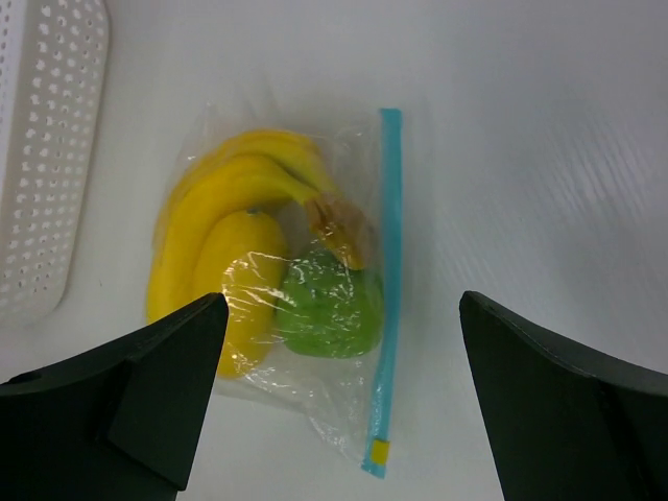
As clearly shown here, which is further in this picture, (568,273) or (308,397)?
(308,397)

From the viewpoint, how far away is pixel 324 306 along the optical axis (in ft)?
0.731

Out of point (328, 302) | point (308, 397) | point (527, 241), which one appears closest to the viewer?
point (328, 302)

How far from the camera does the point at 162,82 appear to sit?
12.60 inches

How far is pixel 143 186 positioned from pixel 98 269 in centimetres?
8.9

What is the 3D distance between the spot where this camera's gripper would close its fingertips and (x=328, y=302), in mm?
74

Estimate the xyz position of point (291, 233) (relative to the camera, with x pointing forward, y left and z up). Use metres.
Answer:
(0.229, 0.027, 0.010)

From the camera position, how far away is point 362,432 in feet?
0.955

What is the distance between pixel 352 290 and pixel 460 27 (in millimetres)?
175

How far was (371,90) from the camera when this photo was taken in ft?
0.884

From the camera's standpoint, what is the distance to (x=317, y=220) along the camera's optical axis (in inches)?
8.23

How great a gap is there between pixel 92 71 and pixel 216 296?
0.904 ft

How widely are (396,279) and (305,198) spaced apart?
0.088 m

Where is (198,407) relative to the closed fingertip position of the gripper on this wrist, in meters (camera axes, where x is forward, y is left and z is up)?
(-0.025, 0.044, -0.029)

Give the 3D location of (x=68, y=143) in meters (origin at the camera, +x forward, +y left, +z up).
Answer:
(0.311, 0.209, 0.083)

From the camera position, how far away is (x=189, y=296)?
0.239m

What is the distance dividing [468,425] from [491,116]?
0.199 metres

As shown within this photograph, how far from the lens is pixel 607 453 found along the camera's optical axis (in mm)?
67

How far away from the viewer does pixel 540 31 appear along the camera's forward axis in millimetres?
235

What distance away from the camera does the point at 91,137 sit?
333mm

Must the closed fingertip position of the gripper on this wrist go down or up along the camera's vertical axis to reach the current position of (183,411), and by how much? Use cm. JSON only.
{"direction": "down", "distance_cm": 2.5}

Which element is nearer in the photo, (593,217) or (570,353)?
(570,353)

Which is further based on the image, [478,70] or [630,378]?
[478,70]

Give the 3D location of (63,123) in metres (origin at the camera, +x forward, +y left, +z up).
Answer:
(0.303, 0.208, 0.096)

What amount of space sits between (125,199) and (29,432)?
1.051 ft

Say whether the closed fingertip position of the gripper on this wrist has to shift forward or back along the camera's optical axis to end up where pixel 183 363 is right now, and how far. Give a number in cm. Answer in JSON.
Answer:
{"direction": "back", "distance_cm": 3.8}

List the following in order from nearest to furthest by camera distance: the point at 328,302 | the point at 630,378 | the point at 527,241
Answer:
the point at 630,378 → the point at 328,302 → the point at 527,241
